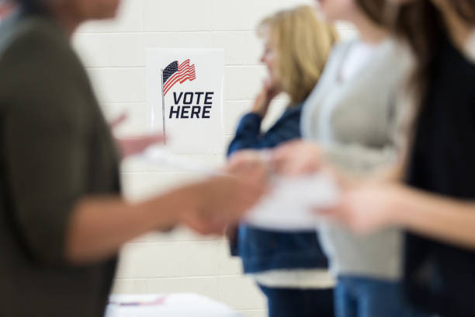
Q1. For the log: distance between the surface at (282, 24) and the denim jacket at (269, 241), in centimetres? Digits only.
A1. 72.9

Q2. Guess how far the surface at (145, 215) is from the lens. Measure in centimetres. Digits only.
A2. 200.6

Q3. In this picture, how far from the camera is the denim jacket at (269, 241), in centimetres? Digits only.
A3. 353.1

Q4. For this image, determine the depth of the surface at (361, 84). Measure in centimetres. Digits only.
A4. 254.9

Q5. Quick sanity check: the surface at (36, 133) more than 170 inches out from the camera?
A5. Nope

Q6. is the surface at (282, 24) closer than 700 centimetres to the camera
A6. Yep

